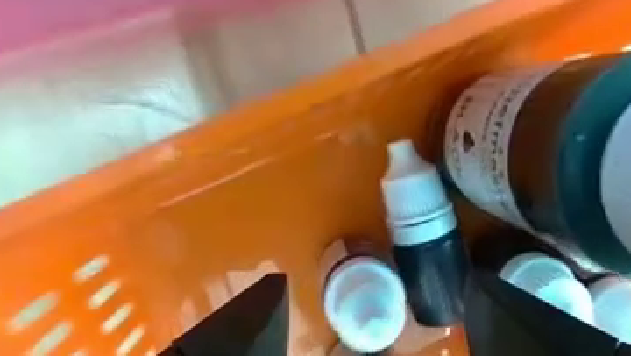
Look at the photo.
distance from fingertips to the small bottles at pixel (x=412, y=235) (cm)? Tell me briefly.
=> About 3.5 cm straight-line.
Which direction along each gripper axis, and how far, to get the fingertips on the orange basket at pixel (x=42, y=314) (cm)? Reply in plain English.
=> 7.1 cm left, 0.7 cm down and 0.6 cm forward to reach the orange basket at pixel (x=42, y=314).
